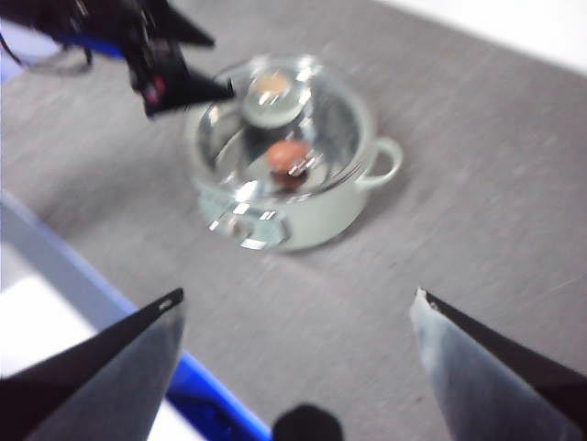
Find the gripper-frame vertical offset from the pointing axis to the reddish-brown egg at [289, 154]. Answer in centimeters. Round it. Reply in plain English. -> The up/down move of the end effector in its own frame that lines it up with the reddish-brown egg at [289, 154] is 4 cm down.
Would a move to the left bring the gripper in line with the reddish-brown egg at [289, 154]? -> yes
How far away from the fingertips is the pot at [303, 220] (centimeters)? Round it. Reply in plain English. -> Right now, the pot at [303, 220] is 34 cm from the gripper tips.
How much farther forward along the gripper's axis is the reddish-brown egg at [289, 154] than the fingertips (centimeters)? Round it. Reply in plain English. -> The fingertips would come level with the reddish-brown egg at [289, 154] after a forward move of 42 cm.
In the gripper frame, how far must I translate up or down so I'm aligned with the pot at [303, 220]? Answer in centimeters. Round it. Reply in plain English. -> In the gripper's own frame, the vertical correction needed to align with the pot at [303, 220] is 10 cm down.
